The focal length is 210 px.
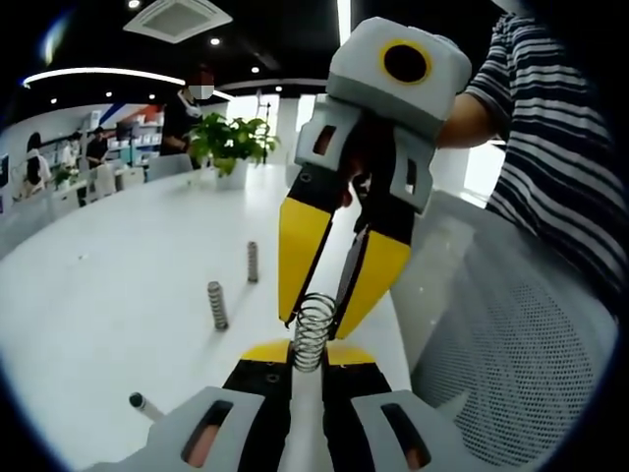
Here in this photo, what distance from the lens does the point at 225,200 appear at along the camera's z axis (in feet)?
2.087

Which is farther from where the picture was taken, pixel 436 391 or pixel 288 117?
pixel 288 117

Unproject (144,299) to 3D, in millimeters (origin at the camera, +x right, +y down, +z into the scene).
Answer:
(-216, 73, 199)

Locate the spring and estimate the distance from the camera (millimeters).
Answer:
[313,330], 84 millimeters

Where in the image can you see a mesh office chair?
(511, 334)

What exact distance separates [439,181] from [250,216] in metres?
4.380

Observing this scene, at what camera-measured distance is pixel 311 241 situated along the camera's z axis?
78 millimetres

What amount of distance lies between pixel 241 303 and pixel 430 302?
258mm

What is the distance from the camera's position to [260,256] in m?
0.340

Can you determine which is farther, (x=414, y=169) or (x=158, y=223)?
(x=158, y=223)

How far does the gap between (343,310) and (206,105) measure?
6000 millimetres

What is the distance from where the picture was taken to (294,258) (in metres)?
0.077

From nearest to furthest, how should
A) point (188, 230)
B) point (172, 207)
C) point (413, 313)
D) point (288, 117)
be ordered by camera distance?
point (413, 313), point (188, 230), point (172, 207), point (288, 117)

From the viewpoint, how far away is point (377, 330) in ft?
0.708

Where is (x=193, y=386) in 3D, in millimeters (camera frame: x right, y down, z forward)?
(-100, 122, 124)

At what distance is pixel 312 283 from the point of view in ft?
0.940

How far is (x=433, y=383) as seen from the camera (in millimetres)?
153

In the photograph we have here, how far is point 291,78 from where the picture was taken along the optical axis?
136.05 inches

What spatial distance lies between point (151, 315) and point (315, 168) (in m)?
0.241

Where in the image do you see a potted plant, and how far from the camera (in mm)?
(228, 142), 697 mm
